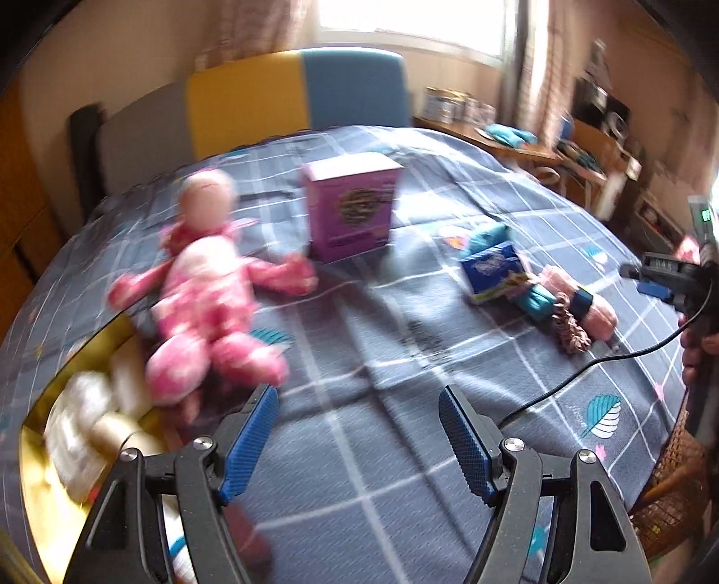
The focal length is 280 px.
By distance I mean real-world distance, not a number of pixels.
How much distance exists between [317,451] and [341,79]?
0.993 m

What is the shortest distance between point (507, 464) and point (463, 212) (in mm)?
461

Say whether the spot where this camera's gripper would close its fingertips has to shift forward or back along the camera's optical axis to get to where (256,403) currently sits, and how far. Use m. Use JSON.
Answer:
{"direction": "back", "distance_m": 0.035}

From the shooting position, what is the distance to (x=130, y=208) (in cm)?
51.7

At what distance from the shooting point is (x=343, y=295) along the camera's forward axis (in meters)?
0.298

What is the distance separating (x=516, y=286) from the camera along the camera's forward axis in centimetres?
27.2

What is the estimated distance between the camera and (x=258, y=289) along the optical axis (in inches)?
12.16

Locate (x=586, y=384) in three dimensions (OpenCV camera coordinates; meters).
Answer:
(0.254, 0.079, 0.220)

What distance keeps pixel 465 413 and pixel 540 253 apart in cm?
41.1

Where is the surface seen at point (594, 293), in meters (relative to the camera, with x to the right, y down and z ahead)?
(0.374, -0.032, 0.314)

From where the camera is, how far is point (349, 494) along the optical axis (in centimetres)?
17.2

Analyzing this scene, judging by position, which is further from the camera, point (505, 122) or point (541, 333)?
point (505, 122)

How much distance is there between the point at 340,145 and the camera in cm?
60.3

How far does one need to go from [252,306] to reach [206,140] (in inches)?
30.65

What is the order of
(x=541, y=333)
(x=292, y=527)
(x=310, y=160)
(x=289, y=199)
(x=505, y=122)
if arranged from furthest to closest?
(x=505, y=122) > (x=310, y=160) > (x=289, y=199) > (x=541, y=333) > (x=292, y=527)

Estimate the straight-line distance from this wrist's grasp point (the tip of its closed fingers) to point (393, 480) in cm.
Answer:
10.5

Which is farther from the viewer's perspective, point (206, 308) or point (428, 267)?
point (428, 267)

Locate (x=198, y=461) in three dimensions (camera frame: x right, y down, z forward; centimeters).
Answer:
(-4.6, 4.3, 6.2)

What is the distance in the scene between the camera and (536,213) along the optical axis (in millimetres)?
467

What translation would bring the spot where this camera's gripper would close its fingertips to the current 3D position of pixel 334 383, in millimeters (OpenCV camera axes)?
(-19, 26, 102)

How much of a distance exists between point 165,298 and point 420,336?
240 mm

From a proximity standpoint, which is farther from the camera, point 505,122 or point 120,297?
point 505,122

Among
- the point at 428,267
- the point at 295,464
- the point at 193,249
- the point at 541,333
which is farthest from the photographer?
the point at 428,267

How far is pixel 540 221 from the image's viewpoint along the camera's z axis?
44.9 cm

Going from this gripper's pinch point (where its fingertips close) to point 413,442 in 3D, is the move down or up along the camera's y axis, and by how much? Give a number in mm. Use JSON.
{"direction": "down", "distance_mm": 66}

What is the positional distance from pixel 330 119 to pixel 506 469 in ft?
3.177

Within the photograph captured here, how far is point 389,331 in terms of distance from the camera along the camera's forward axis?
0.270 metres
